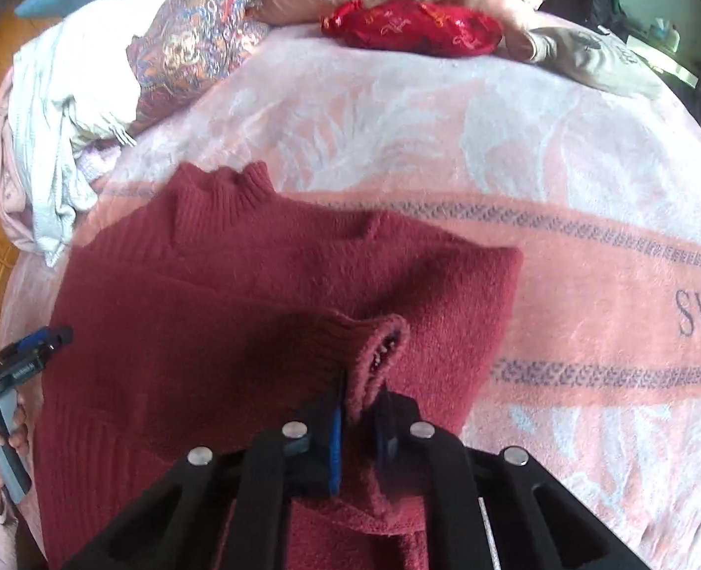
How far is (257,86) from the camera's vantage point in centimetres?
36.9

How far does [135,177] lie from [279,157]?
0.818 ft

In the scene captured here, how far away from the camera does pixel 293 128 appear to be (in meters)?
0.296

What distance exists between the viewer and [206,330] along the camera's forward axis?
170 millimetres

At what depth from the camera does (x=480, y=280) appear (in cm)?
15.7

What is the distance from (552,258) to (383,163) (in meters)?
0.155

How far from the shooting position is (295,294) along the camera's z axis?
18.6cm

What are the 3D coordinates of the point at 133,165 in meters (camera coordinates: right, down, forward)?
(-0.342, -0.191, 0.360)

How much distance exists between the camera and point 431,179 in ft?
0.734

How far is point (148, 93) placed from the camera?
29.7cm

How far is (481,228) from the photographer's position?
0.196 meters

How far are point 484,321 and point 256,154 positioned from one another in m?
0.271

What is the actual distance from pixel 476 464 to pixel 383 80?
0.383m

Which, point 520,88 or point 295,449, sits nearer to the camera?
point 295,449

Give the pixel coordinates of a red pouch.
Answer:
[410,24]

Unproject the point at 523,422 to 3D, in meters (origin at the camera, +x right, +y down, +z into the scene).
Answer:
(0.099, 0.077, 0.139)

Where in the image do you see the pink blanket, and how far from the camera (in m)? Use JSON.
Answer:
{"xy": [578, 181], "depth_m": 0.195}

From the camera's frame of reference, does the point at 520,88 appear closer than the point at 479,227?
No

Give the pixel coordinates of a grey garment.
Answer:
[598, 59]

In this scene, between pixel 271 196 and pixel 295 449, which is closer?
pixel 295 449
